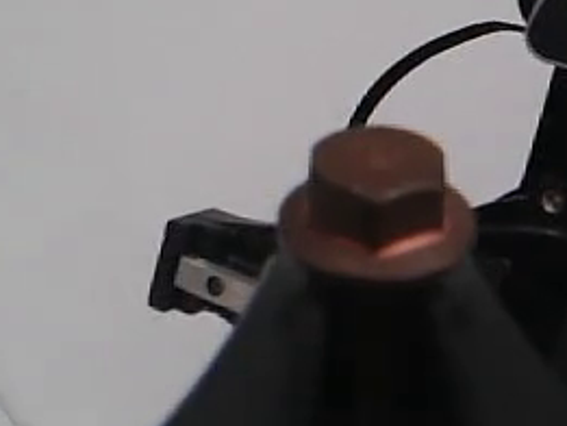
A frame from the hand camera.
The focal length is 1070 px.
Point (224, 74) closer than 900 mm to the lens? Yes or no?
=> Yes
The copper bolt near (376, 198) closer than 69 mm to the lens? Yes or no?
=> No
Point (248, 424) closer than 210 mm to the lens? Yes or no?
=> Yes
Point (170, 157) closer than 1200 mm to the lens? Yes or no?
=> Yes
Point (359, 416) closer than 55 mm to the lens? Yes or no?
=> No
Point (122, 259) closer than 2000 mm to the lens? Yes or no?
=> Yes
